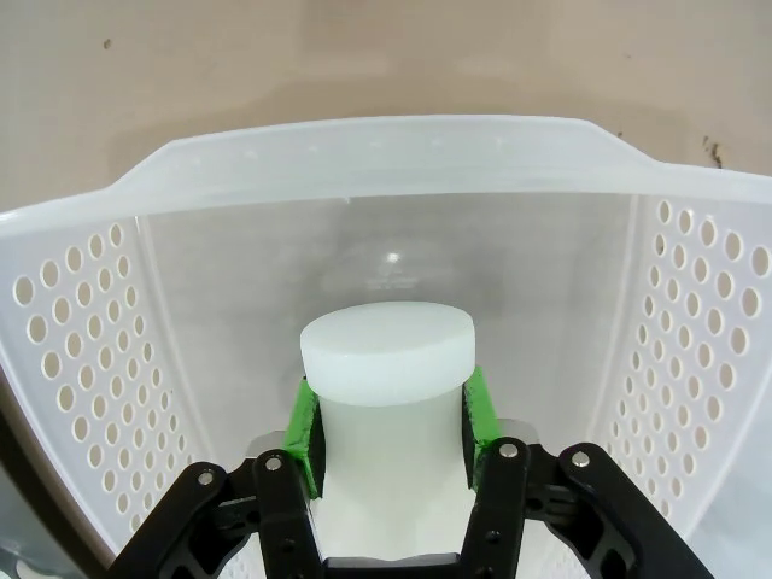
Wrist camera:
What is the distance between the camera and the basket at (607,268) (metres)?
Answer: 0.150 m
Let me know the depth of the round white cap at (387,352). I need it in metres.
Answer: 0.119 m
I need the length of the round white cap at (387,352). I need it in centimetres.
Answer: 5.2 cm
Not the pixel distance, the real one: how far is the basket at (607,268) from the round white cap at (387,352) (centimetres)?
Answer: 9.1 cm
